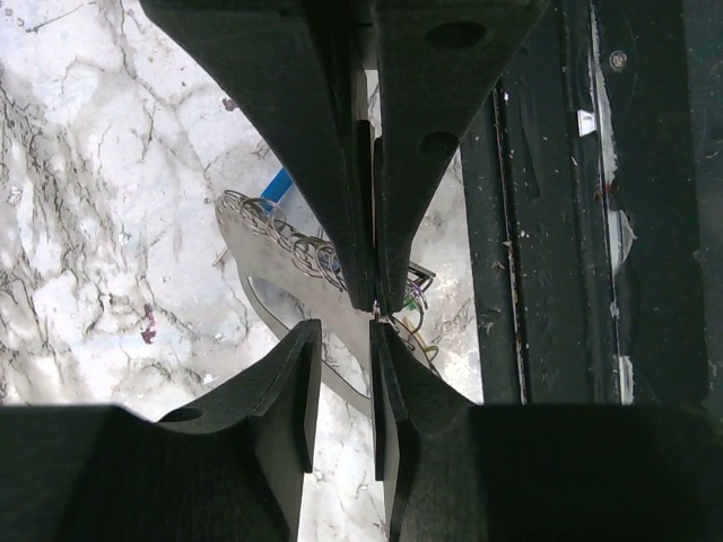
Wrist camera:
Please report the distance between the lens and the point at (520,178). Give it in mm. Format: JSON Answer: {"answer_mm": 288}
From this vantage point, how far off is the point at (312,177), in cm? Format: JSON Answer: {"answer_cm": 10.1}
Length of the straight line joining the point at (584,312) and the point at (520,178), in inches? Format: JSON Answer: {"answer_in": 3.9}
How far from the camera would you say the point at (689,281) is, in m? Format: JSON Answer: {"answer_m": 0.294}
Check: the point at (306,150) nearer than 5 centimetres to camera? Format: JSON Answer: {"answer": false}
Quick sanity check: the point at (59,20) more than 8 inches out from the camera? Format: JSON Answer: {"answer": true}
